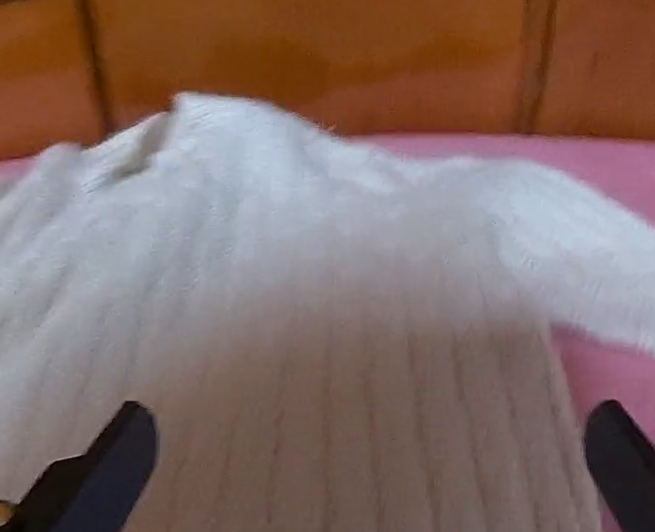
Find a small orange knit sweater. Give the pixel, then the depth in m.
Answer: No small orange knit sweater in view, so I can't say.
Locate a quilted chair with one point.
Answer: This image doesn't seem to have a quilted chair in it.
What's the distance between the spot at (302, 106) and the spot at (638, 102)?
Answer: 0.312 metres.
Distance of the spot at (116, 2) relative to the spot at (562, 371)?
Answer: 0.408 metres.
